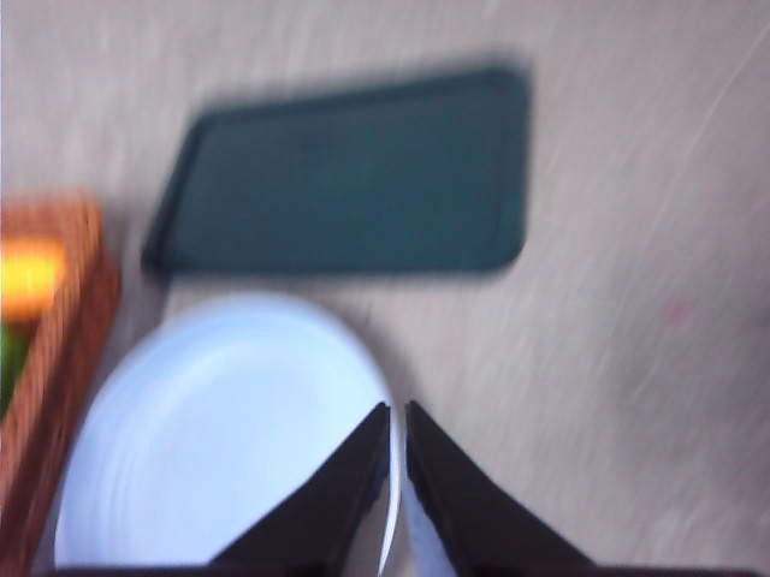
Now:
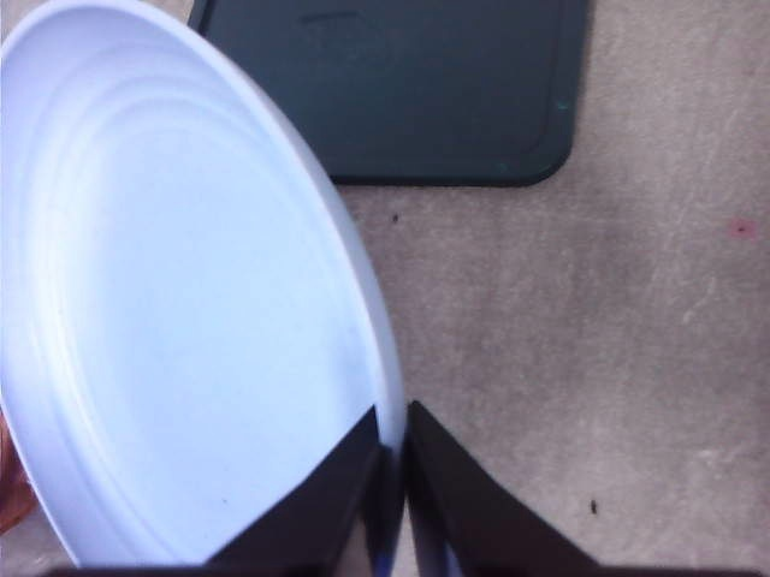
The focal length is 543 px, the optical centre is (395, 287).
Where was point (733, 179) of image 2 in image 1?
[664, 270]
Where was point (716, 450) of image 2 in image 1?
[675, 514]
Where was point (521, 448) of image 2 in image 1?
hidden
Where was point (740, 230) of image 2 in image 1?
[674, 314]
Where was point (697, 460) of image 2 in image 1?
[659, 528]
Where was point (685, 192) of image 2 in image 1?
[624, 282]
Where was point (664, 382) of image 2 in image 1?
[622, 456]
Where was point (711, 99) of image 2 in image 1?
[639, 202]
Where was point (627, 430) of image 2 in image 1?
[592, 504]
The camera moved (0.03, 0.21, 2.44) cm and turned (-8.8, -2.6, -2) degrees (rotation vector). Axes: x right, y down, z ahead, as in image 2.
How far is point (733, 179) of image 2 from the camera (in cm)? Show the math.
In image 1: (664, 270)
Lens distortion: small
With the camera's turn undone = (664, 270) rotated by (8.8, 2.6, 2) degrees = (702, 194)
Parallax in x = 702 - 733 = -31 px
Pixels from centre = 702 - 395 = 307 px
Depth = (focal length * move right - pixels from centre * move ahead) / parallax = (543 * 0.03 - 307 * 2.44) / (-31) = (16.29 - 749.08) / (-31) = -732.79 / (-31) = 23.6 cm
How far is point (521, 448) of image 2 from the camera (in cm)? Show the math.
In image 1: hidden, so can't triangulate
Depth by eye: about 23.8 cm
